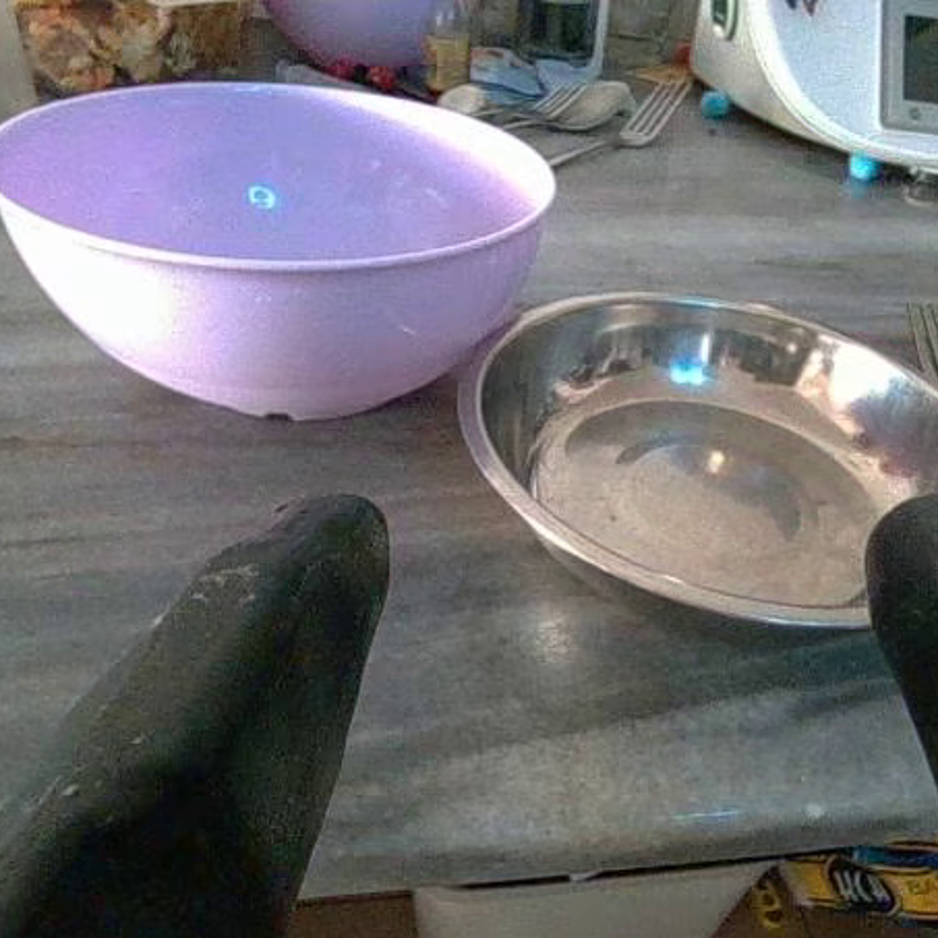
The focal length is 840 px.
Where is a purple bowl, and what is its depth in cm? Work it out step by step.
Position in the image: (309, 290)
Edges: (8, 233), (531, 266)
Size in the image = sqrt((531 - 8)**2 + (266 - 233)**2) = 524 px
Real size ~ 11.6 cm
Depth = focal length * real size / size in the image = 840 * 11.6 / 524 = 18.6 cm
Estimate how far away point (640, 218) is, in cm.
39.8
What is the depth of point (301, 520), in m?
0.088
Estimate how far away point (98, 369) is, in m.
0.237
